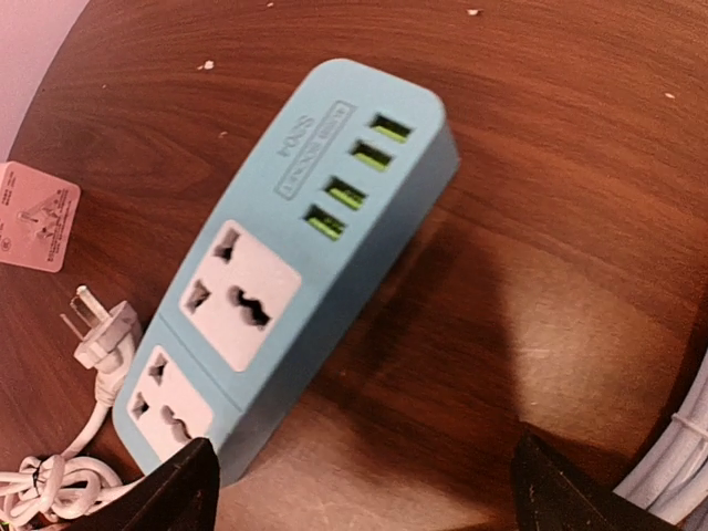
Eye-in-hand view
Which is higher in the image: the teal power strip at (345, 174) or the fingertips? the teal power strip at (345, 174)
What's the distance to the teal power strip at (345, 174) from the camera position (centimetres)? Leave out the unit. 9.7
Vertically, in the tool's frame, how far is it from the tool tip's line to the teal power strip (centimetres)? up by 6.9
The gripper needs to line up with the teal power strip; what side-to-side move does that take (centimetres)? left by 0.5
